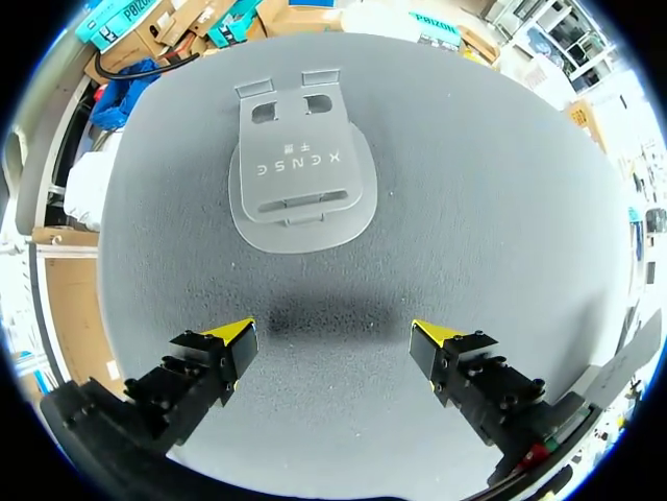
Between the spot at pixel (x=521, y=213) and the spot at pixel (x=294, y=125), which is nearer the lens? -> spot at pixel (x=294, y=125)
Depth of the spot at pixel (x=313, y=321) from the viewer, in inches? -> 4.5
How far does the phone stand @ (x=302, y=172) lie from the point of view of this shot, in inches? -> 3.9
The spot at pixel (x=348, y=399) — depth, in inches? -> 4.4
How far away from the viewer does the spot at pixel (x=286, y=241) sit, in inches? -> 4.5
